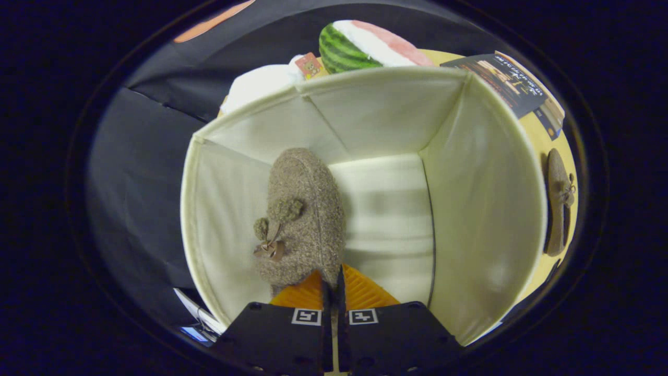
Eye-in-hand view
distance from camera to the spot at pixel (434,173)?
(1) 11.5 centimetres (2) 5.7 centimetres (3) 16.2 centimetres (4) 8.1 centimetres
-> (3)
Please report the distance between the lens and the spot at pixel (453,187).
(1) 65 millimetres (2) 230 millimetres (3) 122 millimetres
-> (3)
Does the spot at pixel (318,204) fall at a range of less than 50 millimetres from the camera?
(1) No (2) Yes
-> (1)
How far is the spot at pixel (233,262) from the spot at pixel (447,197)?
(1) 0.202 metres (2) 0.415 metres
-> (1)
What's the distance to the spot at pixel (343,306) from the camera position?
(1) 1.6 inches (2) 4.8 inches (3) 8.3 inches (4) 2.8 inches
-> (4)
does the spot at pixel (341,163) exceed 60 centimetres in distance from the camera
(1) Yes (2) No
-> (2)
